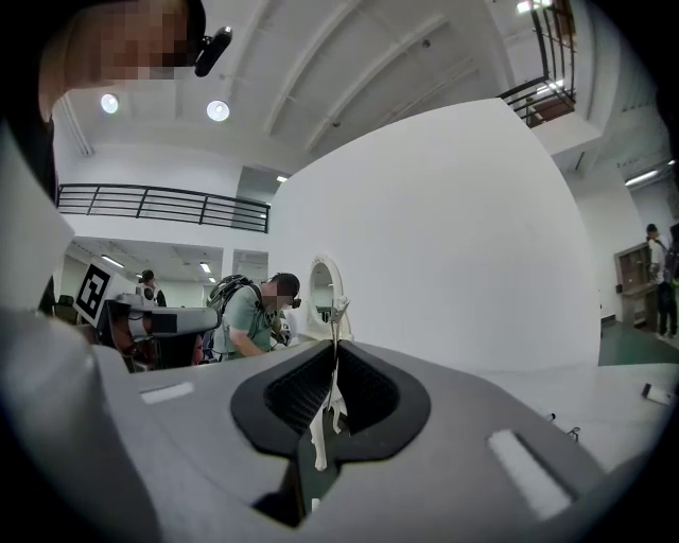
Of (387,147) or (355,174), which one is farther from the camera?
(355,174)

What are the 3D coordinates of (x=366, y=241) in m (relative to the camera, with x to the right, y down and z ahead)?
(0.176, -0.176, 1.072)

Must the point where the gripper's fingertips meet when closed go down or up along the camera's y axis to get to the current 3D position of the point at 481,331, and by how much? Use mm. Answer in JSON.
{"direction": "down", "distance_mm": 213}

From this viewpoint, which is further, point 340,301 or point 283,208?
point 283,208

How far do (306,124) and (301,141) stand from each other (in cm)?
61.7

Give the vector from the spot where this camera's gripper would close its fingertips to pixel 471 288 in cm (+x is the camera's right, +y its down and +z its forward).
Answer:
(55.8, 4.0, 45.5)

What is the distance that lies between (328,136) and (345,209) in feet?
14.323

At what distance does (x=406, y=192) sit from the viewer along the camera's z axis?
833 mm

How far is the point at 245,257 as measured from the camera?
11.817ft

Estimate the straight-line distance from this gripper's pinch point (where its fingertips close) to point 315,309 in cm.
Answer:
147.4

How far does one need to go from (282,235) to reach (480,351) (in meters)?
2.675

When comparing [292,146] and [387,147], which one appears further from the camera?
[292,146]

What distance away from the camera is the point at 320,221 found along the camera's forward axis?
1.568 m

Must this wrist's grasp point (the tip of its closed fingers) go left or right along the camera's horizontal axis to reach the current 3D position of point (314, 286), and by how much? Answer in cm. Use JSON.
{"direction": "left", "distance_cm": 25.2}

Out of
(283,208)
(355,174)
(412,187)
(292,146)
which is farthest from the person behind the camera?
(292,146)

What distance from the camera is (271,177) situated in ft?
14.065

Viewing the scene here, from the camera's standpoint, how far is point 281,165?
398.0 cm

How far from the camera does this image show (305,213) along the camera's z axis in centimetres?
189.1

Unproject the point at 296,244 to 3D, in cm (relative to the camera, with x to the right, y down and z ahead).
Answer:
(-57.4, -29.4, 202.4)

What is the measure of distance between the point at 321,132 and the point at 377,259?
472.1 centimetres

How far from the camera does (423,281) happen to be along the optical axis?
74.3 centimetres

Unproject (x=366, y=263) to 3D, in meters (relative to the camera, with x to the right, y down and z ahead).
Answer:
(0.173, -0.024, 1.060)

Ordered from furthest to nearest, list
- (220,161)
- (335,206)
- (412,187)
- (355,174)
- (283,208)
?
1. (220,161)
2. (283,208)
3. (335,206)
4. (355,174)
5. (412,187)

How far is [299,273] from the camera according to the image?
1886 millimetres

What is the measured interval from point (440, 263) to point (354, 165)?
1.043 metres

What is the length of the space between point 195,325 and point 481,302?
2.719ft

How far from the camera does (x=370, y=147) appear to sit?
1069mm
